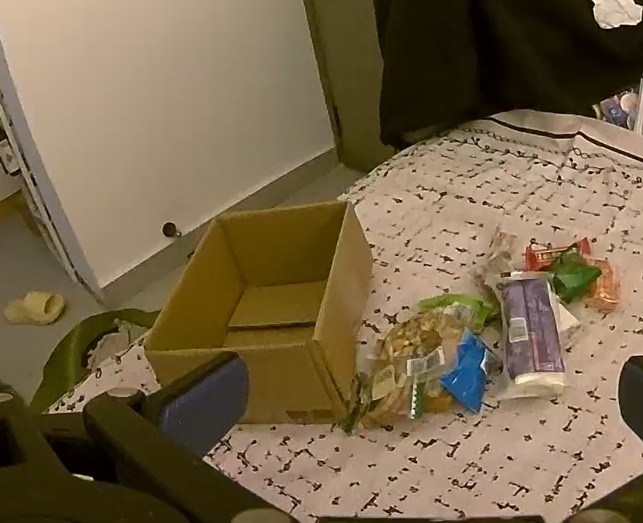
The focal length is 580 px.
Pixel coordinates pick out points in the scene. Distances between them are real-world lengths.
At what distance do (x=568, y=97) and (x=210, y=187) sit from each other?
120.3 cm

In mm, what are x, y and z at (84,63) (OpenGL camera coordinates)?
(-634, 489, -1350)

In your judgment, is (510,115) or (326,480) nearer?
(326,480)

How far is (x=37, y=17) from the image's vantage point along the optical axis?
48.21 inches

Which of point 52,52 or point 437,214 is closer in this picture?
point 437,214

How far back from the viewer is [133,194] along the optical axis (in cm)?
155.6

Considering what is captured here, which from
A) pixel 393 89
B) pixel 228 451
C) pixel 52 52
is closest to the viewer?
pixel 228 451

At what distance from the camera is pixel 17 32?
1205 mm

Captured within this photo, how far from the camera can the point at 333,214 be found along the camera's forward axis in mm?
568

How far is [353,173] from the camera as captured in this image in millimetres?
1913

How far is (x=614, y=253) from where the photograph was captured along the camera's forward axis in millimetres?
521

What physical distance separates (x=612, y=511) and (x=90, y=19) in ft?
5.097

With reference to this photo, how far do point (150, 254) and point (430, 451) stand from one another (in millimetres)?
1365

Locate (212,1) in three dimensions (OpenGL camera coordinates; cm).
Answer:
(-33.8, 72.7, -151.6)

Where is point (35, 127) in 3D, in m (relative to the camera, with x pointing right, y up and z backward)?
(-0.746, 0.319, -1.320)

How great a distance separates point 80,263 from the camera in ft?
5.240

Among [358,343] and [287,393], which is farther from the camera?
[358,343]

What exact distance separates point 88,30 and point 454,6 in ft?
3.421

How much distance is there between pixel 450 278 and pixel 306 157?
1.381 meters

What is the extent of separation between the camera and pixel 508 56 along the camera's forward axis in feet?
2.298

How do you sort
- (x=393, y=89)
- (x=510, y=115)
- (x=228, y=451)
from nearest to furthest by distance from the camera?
(x=228, y=451) → (x=510, y=115) → (x=393, y=89)

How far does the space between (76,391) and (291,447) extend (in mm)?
267

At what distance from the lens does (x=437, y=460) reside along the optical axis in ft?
1.333
